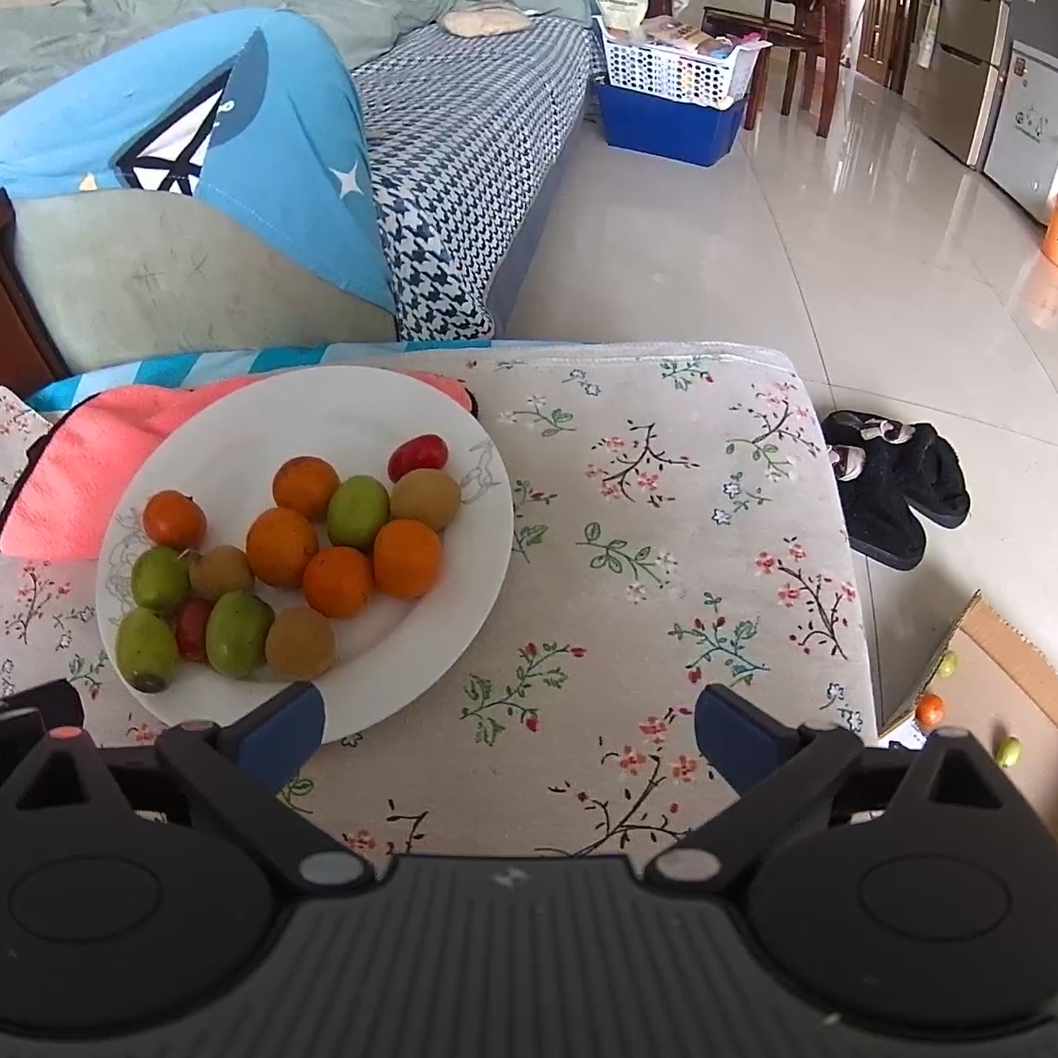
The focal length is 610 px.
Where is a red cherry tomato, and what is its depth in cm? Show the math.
Position in the image: (428, 449)
Opposite edges: (388, 464), (447, 447)
Apparent size = √((447 - 388)² + (464 - 447)²) = 61 px
True size ≈ 2.8 cm
Distance = focal length × true size / apparent size = 610 × 2.8 / 61 = 28.0 cm
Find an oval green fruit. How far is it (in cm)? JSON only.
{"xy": [238, 626], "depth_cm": 22.1}
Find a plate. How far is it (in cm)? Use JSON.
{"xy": [351, 417], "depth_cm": 30.3}
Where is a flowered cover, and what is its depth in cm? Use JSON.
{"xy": [681, 553], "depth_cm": 26.7}
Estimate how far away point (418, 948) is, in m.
0.045
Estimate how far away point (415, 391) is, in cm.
30.2
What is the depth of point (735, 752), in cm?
10.7
